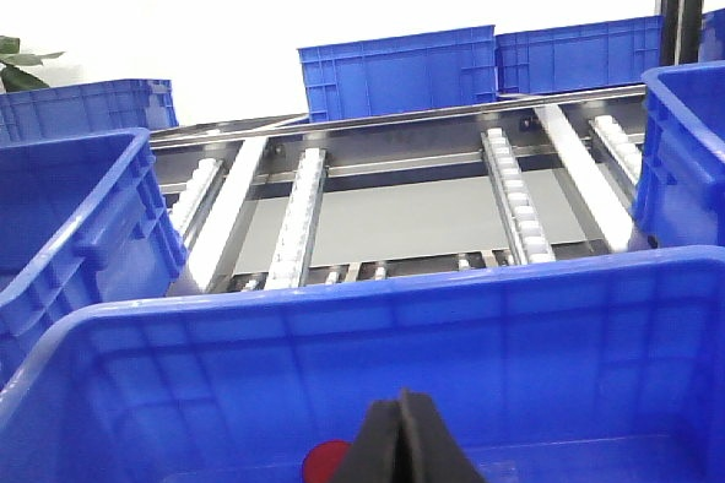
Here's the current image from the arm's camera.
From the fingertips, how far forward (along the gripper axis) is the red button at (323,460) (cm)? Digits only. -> 21.6
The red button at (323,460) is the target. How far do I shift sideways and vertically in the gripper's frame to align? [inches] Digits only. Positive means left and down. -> (1.8, 6.6)
